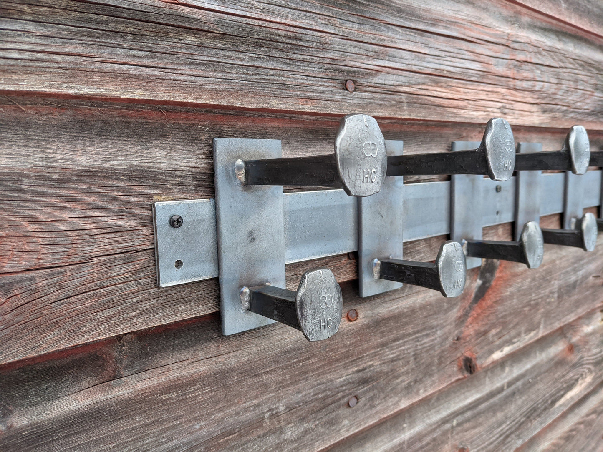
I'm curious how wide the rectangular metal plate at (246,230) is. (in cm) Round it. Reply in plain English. The physical width of the rectangular metal plate at (246,230) comes out to 4 cm.
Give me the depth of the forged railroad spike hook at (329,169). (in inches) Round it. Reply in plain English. The estimated depth of the forged railroad spike hook at (329,169) from the camera is 12 in.
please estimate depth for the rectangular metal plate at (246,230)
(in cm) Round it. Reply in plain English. Looking through the camera, the rectangular metal plate at (246,230) is about 36 cm away.
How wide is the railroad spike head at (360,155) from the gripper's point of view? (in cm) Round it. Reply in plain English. To fit around the railroad spike head at (360,155), the fingers should spread 3 cm.
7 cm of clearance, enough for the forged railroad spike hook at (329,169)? Yes
